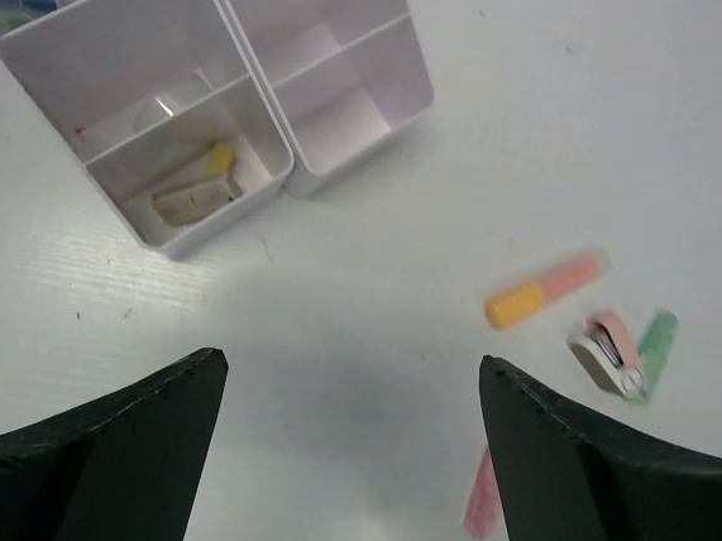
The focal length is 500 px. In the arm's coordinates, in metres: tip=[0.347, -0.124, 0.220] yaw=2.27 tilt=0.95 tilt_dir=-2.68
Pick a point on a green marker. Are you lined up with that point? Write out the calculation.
Green marker: at (660, 338)
Spot straight below the gripper: (269, 340)
Offset right in the picture ≈ 0.326 m
Offset up in the picture ≈ 0.000 m
Picture right, in the arm's axes = (cos(yaw), sin(yaw)) = (cos(2.27), sin(2.27)) = (-0.644, 0.765)
Picture up, in the arm's axes = (-sin(yaw), cos(yaw)) = (-0.765, -0.644)
Move = offset right × picture right + offset up × picture up = 0.326 × (-0.644, 0.765) + 0.000 × (-0.765, -0.644) = (-0.210, 0.249) m
Target = tip + move = (0.347, -0.124) + (-0.210, 0.249) = (0.137, 0.125) m
Distance to move = √((-0.210)² + 0.249²) = 0.326 m
Lined up (within 0.02 m)? 0.326 ≥ 0.02, so no
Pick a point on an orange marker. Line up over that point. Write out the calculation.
Orange marker: at (516, 303)
Spot straight below the gripper: (269, 340)
Offset right in the picture ≈ 0.179 m
Offset up in the picture ≈ 0.027 m
Picture right, in the arm's axes = (cos(yaw), sin(yaw)) = (cos(2.27), sin(2.27)) = (-0.644, 0.765)
Picture up, in the arm's axes = (-sin(yaw), cos(yaw)) = (-0.765, -0.644)
Move = offset right × picture right + offset up × picture up = 0.179 × (-0.644, 0.765) + 0.027 × (-0.765, -0.644) = (-0.136, 0.120) m
Target = tip + move = (0.347, -0.124) + (-0.136, 0.120) = (0.211, -0.004) m
Distance to move = √((-0.136)² + 0.120²) = 0.181 m
Lined up before the move (within 0.02 m)? 0.181 ≥ 0.02, so no
